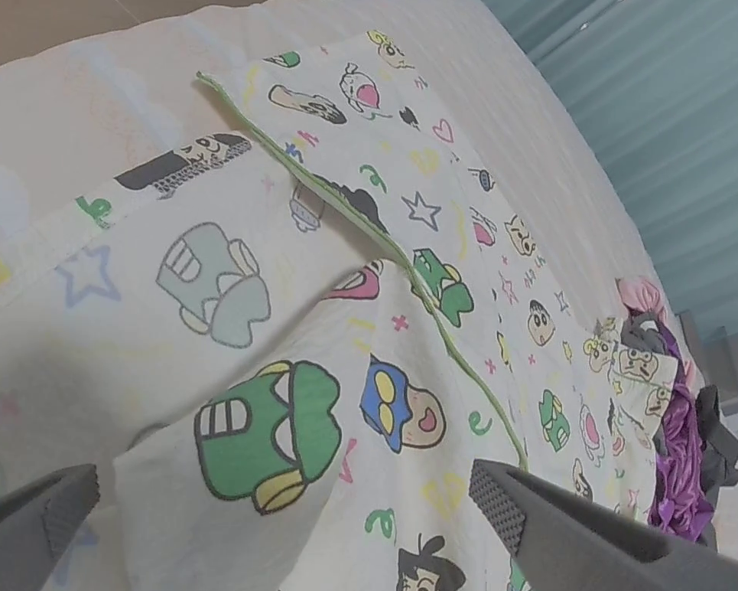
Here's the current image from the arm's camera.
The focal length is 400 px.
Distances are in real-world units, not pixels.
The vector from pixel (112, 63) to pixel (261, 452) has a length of 18.7 cm.
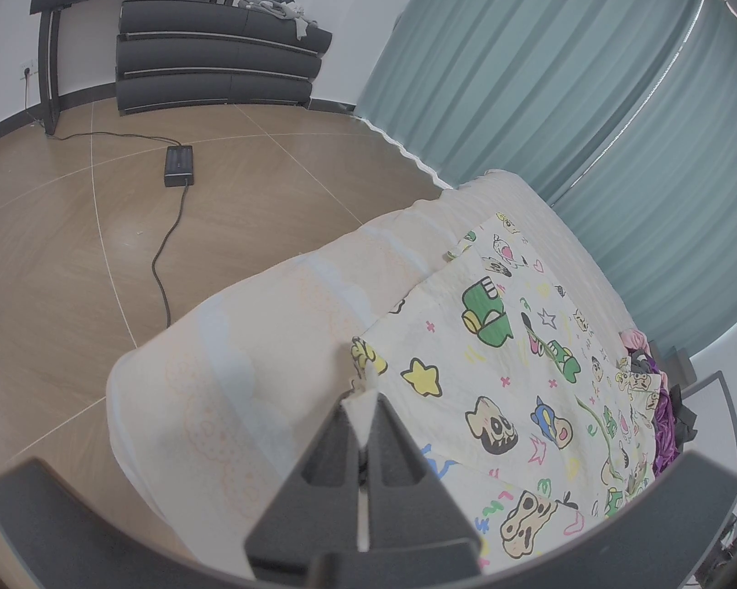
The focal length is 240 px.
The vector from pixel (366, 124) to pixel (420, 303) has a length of 207.5 cm.
